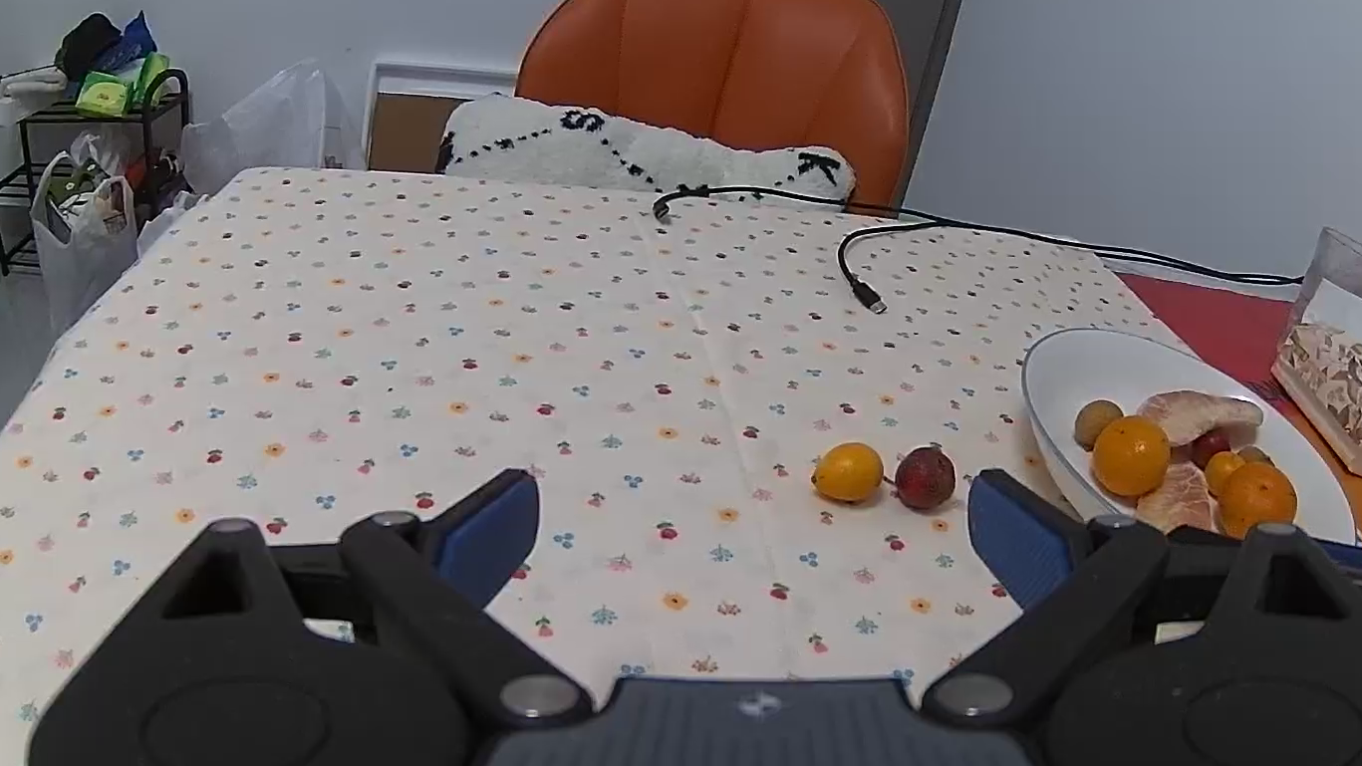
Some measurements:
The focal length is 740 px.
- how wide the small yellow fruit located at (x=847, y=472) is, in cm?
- 2.9 centimeters
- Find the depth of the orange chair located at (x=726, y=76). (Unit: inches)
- 36.2 inches
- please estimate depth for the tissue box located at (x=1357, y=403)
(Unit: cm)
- 40.7 centimeters
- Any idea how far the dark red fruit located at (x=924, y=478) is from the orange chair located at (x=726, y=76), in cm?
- 73.2 centimeters
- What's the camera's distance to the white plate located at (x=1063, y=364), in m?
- 0.381 meters
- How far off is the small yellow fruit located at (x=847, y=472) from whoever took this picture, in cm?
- 28.9 centimeters
